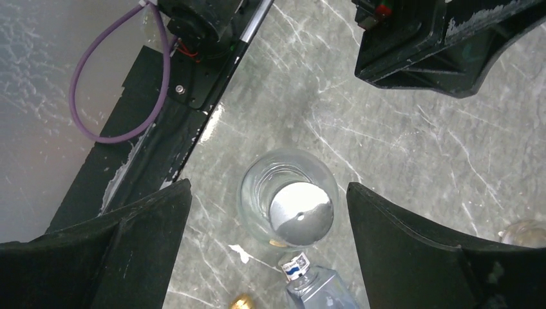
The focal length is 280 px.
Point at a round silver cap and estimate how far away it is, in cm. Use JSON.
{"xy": [302, 207], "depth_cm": 13.9}
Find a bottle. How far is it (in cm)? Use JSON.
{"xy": [317, 291], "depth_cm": 30.0}
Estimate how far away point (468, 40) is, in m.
0.131
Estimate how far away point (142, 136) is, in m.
0.376
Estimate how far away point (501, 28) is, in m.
0.108
